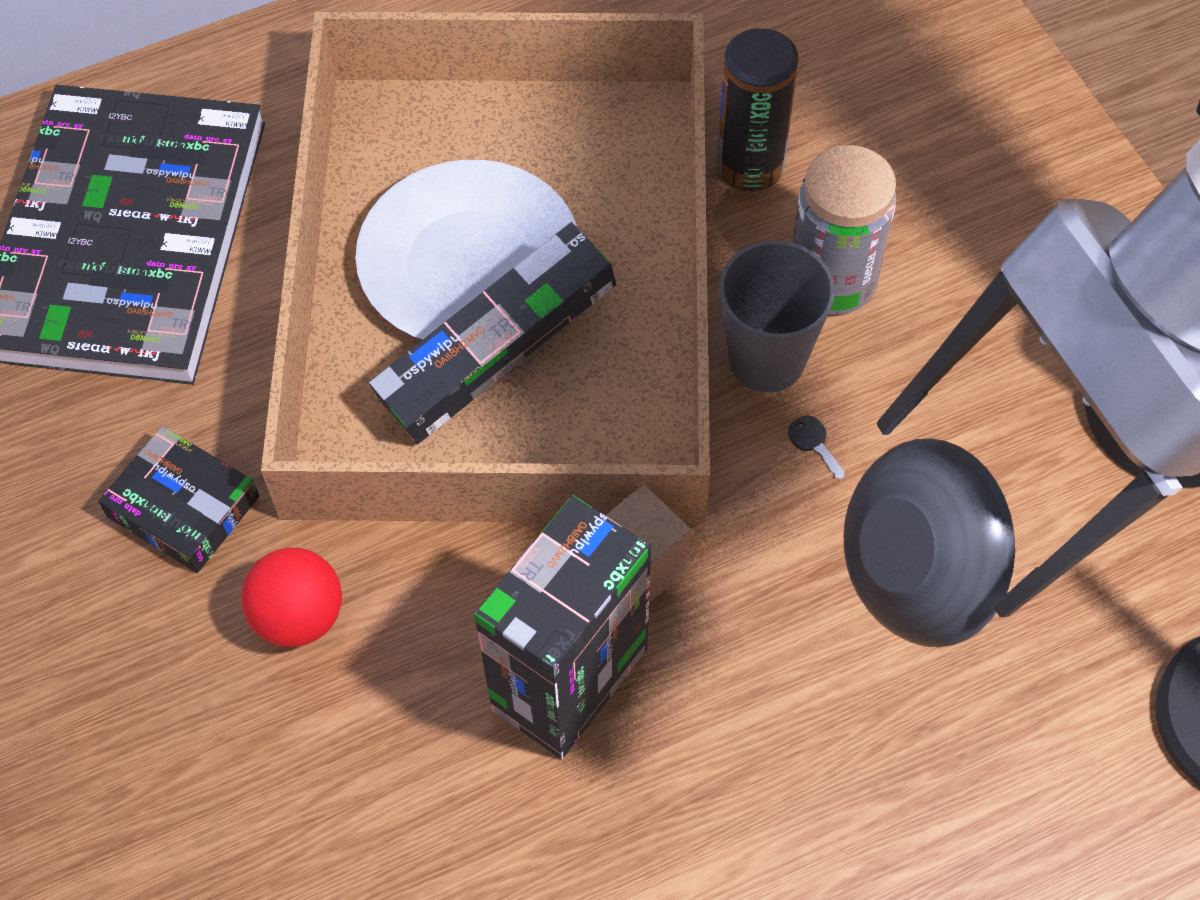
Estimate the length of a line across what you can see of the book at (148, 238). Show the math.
Actual span: about 17.1 cm
Opposite edges: (15, 202), (227, 260)
Apparent span = sqrt((227 - 15)^2 + (260 - 202)^2) = 220 px
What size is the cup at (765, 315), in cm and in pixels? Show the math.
Actual span: about 10.7 cm
Opposite edges: (737, 378), (797, 244)
Apparent span = sqrt((797 - 737)^2 + (378 - 244)^2) = 147 px
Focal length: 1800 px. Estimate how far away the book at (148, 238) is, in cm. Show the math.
Depth = focal length * actual span / apparent span = 1800 * 17.1 / 220 = 139.9 cm
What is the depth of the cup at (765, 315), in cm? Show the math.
Depth = focal length * actual span / apparent span = 1800 * 10.7 / 147 = 131.0 cm
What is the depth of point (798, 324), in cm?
131.5
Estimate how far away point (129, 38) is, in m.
1.650
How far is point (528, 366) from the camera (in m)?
1.324
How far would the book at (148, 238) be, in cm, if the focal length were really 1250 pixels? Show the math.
Depth = focal length * actual span / apparent span = 1250 * 17.1 / 220 = 97.2 cm
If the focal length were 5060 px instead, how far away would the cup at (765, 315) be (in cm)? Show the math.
Depth = focal length * actual span / apparent span = 5060 * 10.7 / 147 = 368.3 cm
